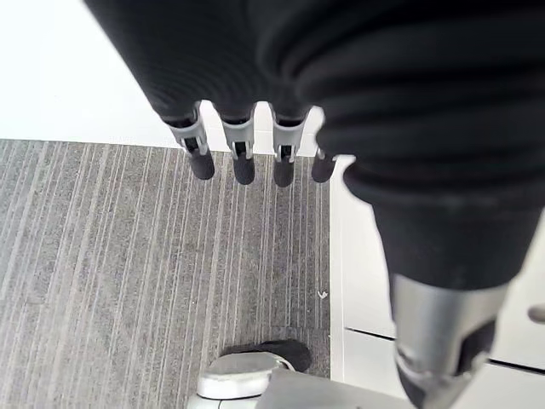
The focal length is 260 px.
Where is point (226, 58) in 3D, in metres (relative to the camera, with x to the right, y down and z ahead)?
(-0.015, -0.040, 0.069)

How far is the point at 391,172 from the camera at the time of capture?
0.214 feet

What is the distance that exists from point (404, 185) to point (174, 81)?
7.4 centimetres

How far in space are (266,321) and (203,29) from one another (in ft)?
1.945

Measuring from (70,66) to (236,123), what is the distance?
0.487 meters

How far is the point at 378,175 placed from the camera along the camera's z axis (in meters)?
0.068

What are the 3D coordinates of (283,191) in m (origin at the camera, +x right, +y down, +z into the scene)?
(0.007, -0.049, 0.666)

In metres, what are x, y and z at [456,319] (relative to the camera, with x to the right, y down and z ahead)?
(0.056, 0.035, 0.083)

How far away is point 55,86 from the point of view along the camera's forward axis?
0.500 m

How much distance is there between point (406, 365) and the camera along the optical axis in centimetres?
10.1

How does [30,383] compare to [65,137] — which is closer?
[30,383]

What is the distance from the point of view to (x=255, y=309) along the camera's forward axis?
0.583 meters

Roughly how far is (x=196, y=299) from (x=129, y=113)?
0.438 meters

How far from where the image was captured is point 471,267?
2.77 inches

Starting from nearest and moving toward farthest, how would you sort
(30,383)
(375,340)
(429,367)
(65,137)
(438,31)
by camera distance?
(438,31)
(429,367)
(375,340)
(30,383)
(65,137)

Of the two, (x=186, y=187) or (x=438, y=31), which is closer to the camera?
(x=438, y=31)

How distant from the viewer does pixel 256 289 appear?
0.595 meters

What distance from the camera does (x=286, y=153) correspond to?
193 millimetres

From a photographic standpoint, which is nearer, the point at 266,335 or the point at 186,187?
the point at 266,335

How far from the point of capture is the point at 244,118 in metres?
0.136

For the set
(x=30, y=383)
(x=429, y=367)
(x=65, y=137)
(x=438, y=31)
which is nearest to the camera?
(x=438, y=31)

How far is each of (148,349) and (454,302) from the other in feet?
2.102

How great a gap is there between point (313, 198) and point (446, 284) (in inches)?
23.33
